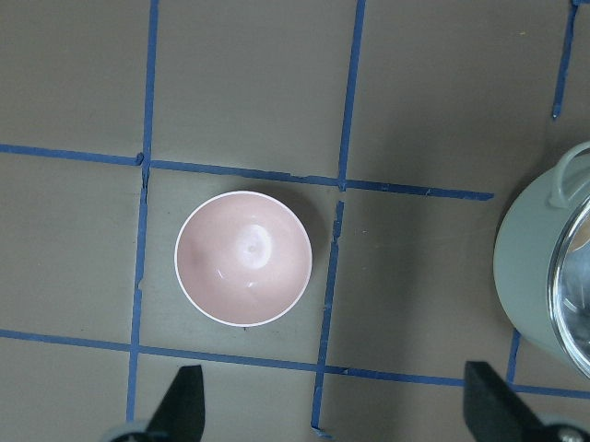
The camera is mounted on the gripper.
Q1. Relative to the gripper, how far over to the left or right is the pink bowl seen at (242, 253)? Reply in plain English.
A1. I'd say 0.082m left.

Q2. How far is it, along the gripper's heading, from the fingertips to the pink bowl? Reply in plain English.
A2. I'd say 0.358m.

